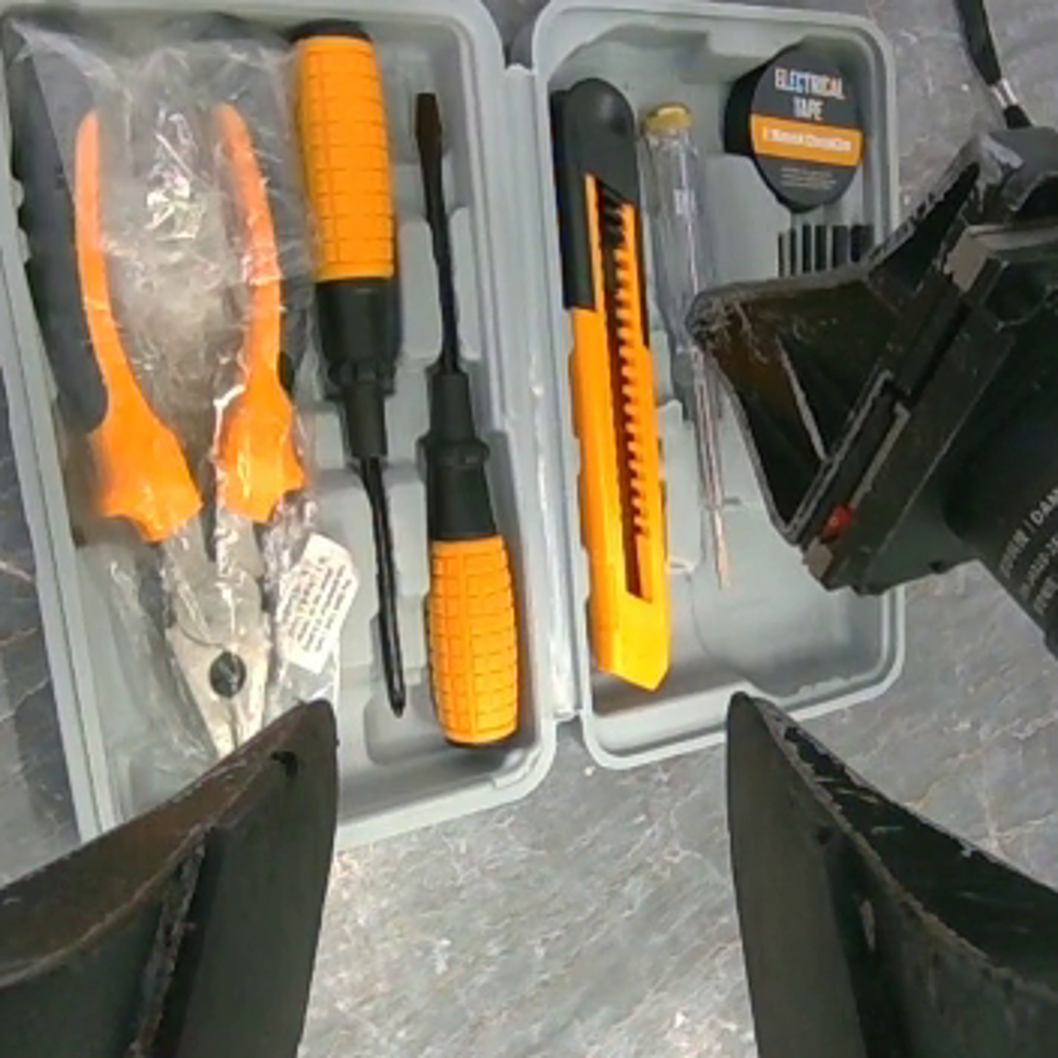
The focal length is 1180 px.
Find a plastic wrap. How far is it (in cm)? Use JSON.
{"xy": [154, 154], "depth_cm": 24.5}
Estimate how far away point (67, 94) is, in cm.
23.4
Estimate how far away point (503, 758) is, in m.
0.311
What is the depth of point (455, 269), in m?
0.288
